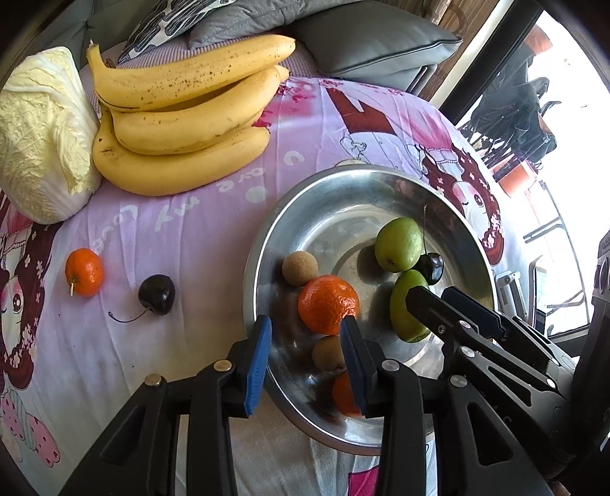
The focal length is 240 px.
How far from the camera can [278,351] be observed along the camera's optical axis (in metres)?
0.14

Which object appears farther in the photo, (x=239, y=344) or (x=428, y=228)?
(x=428, y=228)

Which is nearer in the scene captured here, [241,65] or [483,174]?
[241,65]

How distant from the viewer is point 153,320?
14.1 cm

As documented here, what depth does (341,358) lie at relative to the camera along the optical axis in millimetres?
140

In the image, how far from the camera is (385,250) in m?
0.17

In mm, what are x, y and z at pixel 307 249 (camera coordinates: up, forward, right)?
(10, 183, 3)

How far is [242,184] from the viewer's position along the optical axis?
0.635 feet

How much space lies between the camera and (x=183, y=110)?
0.14 meters

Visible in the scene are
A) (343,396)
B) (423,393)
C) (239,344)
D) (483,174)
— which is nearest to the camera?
(423,393)

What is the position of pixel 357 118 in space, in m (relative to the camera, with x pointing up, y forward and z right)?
(0.194, 0.265, 0.072)

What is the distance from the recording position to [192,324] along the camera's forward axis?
0.485 ft

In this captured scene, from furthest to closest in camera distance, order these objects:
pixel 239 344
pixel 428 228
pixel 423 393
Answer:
pixel 428 228 > pixel 239 344 > pixel 423 393

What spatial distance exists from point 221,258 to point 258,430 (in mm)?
128

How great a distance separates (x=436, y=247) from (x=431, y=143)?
18.7 cm

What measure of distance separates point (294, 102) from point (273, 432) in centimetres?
34.8

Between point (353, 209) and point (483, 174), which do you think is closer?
point (353, 209)

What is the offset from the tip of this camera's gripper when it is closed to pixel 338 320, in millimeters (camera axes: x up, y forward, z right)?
(-1, 12, 22)

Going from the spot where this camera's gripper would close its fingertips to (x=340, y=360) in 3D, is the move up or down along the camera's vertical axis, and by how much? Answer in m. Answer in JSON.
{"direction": "down", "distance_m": 0.028}

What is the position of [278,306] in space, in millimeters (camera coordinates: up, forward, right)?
(-30, 160, -18)

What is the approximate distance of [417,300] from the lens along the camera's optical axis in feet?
0.44

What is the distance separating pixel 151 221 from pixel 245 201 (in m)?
0.08

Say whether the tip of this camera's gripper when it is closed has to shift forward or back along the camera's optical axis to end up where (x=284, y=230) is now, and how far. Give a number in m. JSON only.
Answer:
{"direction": "forward", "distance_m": 0.032}

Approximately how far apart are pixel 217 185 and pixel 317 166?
0.10m

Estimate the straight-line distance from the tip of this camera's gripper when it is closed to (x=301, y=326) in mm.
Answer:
35

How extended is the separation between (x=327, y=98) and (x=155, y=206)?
0.870 ft

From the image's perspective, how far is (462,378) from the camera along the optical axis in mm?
63
